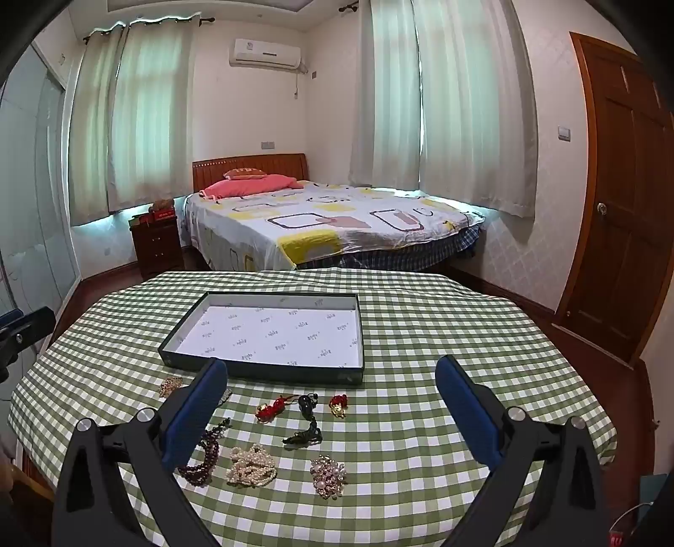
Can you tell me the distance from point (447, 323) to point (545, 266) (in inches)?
54.49

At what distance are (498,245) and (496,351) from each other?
1.433 meters

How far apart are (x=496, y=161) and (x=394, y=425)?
1676 mm

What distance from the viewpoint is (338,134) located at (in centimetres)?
238.1

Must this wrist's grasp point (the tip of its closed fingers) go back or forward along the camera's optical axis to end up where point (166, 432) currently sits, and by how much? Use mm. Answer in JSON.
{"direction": "back", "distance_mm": 72}

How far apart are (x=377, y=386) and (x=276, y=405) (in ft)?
0.471

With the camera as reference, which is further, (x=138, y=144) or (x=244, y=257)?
(x=138, y=144)

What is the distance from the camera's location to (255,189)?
7.032 feet

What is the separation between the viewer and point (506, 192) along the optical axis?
4.117 ft

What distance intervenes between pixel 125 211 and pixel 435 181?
9.077ft

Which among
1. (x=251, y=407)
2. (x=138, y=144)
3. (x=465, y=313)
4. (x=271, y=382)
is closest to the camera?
(x=251, y=407)

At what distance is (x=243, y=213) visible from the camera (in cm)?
121.4

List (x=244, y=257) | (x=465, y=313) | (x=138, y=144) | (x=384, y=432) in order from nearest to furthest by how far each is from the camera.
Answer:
(x=384, y=432)
(x=465, y=313)
(x=244, y=257)
(x=138, y=144)

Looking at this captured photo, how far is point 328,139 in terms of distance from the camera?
251.0 centimetres

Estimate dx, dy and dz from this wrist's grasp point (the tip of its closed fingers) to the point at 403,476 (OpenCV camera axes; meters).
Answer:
(0.081, 0.167, 0.088)

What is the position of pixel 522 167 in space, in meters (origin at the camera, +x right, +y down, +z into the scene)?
(1.161, -0.730, 1.087)

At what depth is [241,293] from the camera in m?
0.531

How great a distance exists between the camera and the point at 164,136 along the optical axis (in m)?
1.801

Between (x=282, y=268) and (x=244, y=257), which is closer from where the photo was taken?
(x=282, y=268)

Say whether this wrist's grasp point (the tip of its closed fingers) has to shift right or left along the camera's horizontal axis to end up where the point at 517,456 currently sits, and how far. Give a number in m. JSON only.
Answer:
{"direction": "right", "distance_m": 0.051}

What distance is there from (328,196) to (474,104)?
124.6 centimetres

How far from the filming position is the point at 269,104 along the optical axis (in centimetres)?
238.5

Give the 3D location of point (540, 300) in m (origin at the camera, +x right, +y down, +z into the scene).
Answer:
(1.420, 0.075, 1.299)

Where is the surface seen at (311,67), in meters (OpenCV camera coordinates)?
(-0.213, -2.708, 2.279)

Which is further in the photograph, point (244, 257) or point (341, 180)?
point (341, 180)

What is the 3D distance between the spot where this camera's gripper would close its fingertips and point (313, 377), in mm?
234

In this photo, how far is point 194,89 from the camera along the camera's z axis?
1803 mm
